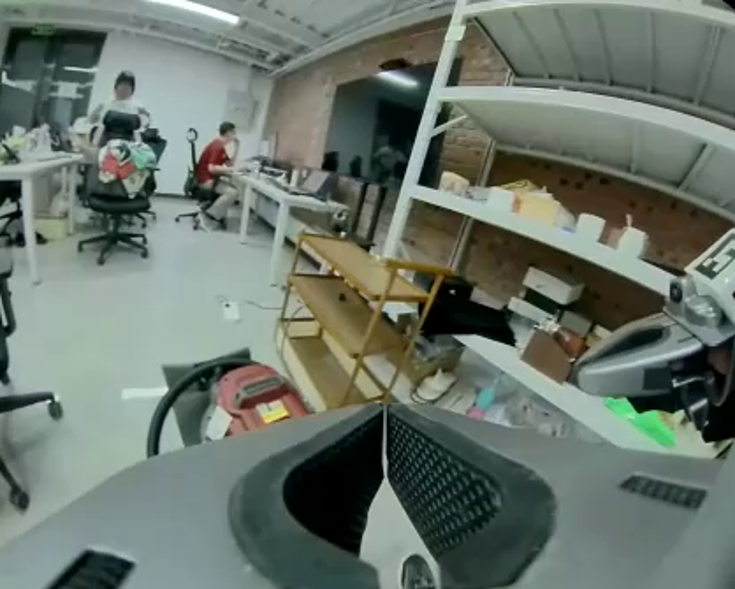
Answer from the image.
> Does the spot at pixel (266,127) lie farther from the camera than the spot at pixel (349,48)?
yep
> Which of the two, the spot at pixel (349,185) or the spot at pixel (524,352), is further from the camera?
the spot at pixel (349,185)
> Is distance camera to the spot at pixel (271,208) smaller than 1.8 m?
nope
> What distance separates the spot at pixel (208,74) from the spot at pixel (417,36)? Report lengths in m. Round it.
4.0 m
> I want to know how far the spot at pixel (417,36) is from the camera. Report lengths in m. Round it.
1.7 m
